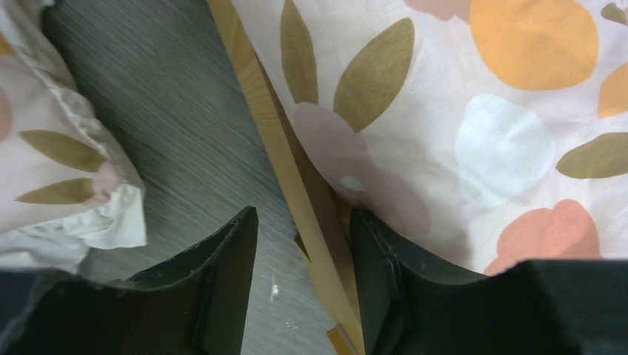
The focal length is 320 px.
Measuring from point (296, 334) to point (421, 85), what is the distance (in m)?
0.238

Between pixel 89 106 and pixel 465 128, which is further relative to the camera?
pixel 89 106

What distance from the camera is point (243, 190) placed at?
0.756 ft

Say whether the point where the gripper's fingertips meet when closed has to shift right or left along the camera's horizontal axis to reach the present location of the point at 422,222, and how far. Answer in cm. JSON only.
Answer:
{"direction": "right", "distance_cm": 3.8}

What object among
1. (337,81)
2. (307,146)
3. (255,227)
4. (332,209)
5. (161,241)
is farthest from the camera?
(161,241)

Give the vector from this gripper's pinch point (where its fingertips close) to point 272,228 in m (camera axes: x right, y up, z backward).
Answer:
(-0.028, -0.020, -0.093)

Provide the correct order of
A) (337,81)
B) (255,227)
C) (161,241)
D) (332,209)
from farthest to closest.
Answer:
(161,241) > (255,227) > (332,209) > (337,81)

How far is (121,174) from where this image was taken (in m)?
0.170

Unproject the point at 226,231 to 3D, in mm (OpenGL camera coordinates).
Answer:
(-31, -19, -116)

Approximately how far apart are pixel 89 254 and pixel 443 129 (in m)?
0.224

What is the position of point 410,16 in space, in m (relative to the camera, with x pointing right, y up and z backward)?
(0.026, 0.043, -0.085)

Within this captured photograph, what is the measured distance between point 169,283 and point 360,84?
0.228 ft

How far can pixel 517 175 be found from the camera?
10.1 centimetres

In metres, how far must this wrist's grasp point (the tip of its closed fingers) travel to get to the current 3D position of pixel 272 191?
0.093

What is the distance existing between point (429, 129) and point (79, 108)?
16.5 cm

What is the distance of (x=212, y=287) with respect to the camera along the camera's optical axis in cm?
8.3

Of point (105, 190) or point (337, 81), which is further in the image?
point (105, 190)

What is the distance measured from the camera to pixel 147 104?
0.663 feet

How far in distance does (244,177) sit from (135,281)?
0.160 metres

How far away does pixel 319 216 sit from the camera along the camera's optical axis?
134mm

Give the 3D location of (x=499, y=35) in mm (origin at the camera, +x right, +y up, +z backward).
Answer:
(65, 50, -112)

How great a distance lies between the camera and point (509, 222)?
10.2cm

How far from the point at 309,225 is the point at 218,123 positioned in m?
0.106

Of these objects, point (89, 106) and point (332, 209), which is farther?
point (89, 106)

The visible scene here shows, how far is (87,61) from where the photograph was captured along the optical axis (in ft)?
0.616

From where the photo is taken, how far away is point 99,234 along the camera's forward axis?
0.176 metres

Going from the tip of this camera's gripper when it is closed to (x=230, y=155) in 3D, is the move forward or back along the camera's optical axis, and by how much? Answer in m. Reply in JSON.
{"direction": "forward", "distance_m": 0.075}
